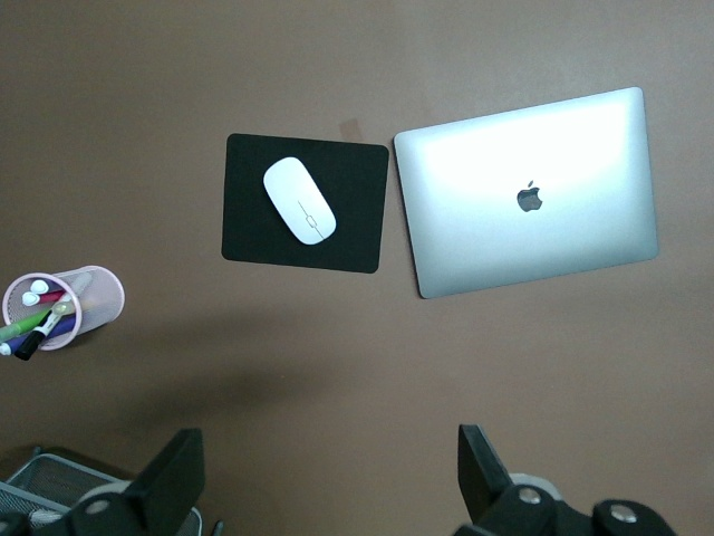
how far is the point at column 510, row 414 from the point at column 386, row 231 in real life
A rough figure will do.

approx 30 centimetres

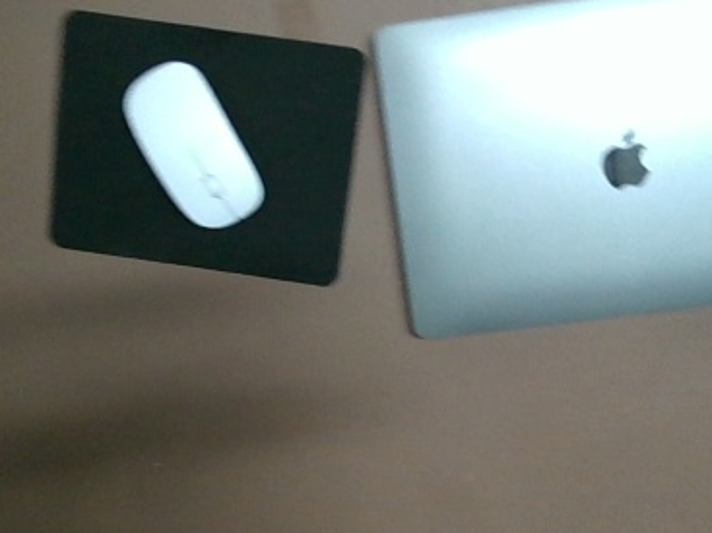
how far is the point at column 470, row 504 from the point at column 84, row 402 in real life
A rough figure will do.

approx 29 centimetres

